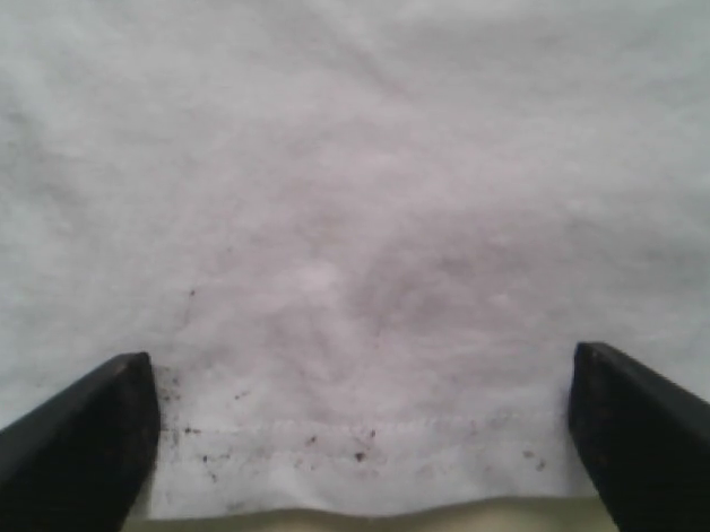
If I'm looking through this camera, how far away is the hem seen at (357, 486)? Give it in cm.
Close to 12 cm.
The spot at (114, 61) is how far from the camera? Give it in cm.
It's about 12 cm away.
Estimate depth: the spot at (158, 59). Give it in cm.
Approximately 12 cm.
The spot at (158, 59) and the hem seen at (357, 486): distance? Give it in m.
~0.10 m
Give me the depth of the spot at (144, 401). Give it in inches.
Looks like 5 in.
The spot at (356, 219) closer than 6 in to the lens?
yes
